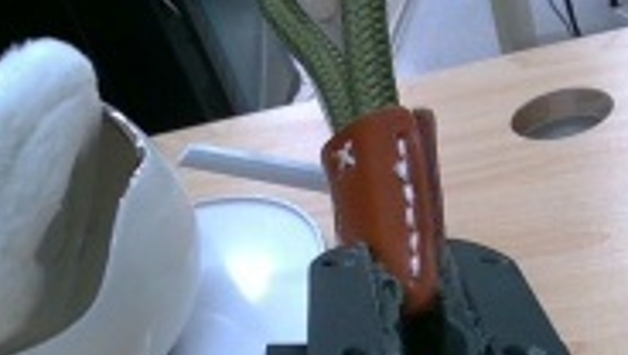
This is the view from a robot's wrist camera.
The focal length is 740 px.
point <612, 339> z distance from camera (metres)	0.235
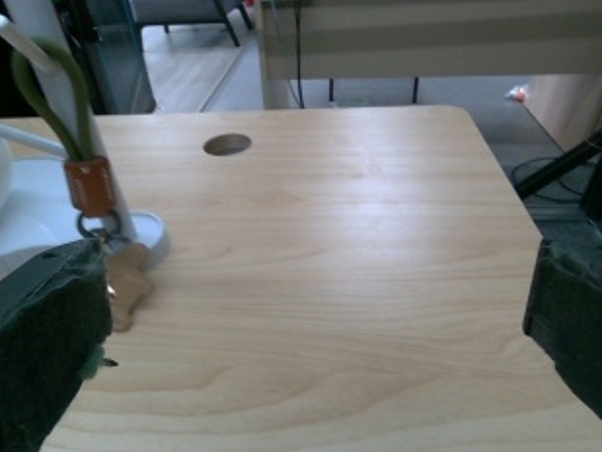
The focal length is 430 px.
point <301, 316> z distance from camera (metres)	0.249
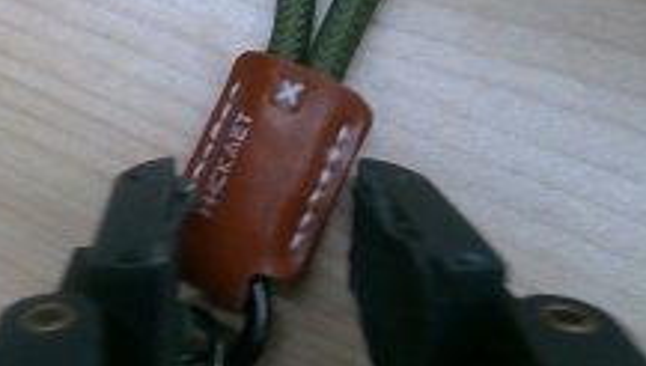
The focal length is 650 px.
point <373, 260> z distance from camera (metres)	0.085
